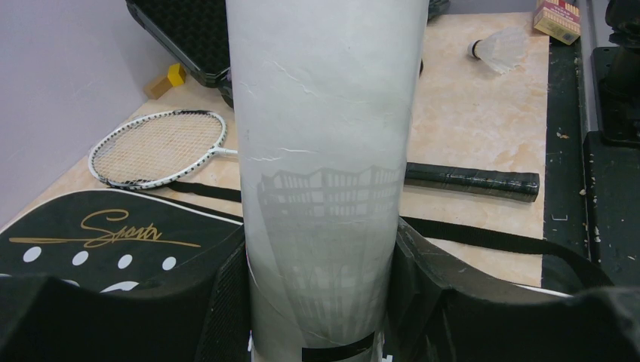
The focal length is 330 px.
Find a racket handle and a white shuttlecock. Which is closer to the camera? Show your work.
Racket handle: at (509, 185), depth ~ 33.2 cm
White shuttlecock: at (500, 48), depth ~ 47.8 cm
Comparison: 33.2 < 47.8
Answer: racket handle
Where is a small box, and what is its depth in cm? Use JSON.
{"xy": [556, 15], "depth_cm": 52.2}
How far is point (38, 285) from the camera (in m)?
0.036
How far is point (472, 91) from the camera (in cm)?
47.2
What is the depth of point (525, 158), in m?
0.374
